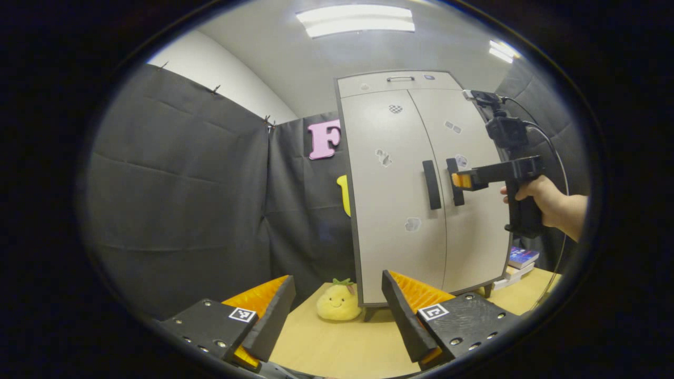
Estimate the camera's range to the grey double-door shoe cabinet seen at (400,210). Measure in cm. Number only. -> 45.1
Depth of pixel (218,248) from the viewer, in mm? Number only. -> 667
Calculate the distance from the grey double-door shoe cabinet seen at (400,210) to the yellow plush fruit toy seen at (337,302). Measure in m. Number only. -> 0.475
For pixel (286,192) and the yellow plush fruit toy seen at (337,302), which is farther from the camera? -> pixel (286,192)
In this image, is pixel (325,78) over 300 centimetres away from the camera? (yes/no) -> no
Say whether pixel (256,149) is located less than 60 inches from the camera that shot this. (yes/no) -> yes
